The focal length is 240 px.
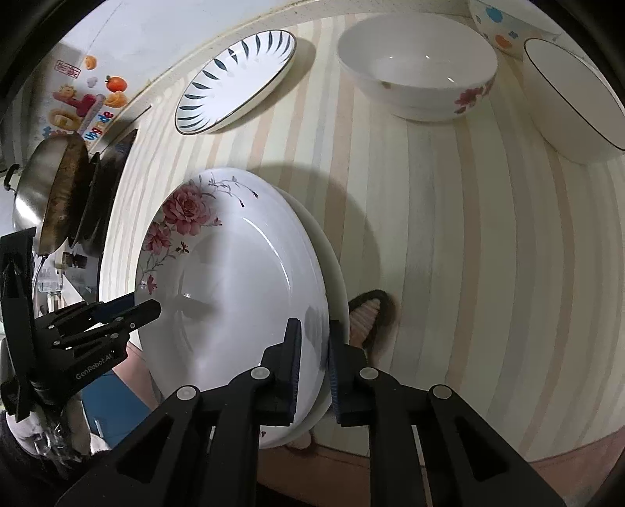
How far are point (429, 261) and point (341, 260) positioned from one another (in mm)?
56

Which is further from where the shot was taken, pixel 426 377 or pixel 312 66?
pixel 312 66

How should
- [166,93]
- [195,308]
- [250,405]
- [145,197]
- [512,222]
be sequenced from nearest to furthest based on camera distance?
[250,405] → [512,222] → [195,308] → [145,197] → [166,93]

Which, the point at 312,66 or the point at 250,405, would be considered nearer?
the point at 250,405

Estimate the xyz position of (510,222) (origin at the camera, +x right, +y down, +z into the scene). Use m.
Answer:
(0.126, -0.026, 0.112)

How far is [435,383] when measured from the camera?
0.121 m

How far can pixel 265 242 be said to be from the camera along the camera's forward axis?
6.66 inches

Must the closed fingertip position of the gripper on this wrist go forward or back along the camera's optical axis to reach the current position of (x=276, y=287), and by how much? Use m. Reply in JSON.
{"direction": "forward", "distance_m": 0.037}

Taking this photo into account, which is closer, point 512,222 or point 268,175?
point 512,222

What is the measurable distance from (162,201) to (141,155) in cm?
16.5

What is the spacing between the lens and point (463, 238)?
12.5cm

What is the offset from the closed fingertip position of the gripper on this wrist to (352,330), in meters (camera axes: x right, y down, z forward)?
(0.024, 0.005, 0.015)

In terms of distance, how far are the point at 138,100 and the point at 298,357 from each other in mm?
579

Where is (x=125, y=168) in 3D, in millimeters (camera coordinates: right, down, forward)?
(-364, -186, 333)

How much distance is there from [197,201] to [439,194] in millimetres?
186

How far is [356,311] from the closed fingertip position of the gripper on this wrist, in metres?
0.031

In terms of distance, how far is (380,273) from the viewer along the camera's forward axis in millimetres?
143

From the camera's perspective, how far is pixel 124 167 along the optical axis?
336 millimetres

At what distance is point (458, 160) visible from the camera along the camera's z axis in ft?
0.421

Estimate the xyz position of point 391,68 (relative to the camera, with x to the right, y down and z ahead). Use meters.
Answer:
(0.070, -0.174, 0.151)

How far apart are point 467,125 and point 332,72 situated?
133mm

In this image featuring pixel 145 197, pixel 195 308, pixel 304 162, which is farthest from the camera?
pixel 145 197

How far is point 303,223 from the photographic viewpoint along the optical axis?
132 mm

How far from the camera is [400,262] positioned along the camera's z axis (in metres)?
0.139

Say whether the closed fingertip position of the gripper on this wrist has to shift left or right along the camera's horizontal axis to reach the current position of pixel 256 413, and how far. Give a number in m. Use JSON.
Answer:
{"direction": "left", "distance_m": 0.019}

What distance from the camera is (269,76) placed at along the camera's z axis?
20.4cm

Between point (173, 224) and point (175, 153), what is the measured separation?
0.130m
